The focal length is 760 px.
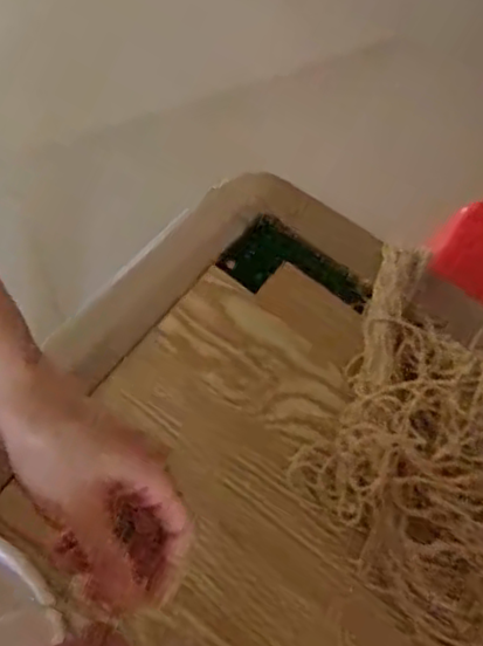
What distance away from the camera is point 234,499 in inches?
21.89

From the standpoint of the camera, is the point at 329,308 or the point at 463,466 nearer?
the point at 463,466

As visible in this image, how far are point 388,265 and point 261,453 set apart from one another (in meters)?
0.191

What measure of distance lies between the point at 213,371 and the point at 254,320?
0.053 meters

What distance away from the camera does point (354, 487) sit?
1.806 ft

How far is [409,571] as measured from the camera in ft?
1.742

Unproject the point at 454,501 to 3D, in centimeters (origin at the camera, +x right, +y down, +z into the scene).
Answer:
(13.6, 11.2, 53.6)

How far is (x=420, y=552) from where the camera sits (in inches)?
20.99

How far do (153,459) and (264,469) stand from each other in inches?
7.62

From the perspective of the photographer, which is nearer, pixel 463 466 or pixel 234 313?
pixel 463 466

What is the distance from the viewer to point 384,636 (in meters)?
0.525

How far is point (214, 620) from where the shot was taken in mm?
517

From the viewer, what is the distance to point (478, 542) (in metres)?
0.529

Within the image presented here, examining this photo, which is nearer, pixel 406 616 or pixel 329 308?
pixel 406 616

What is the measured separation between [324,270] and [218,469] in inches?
7.45

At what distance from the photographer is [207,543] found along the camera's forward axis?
1.780ft

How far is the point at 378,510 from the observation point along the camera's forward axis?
0.544 meters

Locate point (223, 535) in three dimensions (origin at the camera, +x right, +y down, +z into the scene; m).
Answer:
(-0.014, 0.142, 0.546)

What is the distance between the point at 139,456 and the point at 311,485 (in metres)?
0.207

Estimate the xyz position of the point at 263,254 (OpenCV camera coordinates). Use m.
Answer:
(0.018, -0.060, 0.651)

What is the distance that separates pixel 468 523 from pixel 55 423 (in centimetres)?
29.5
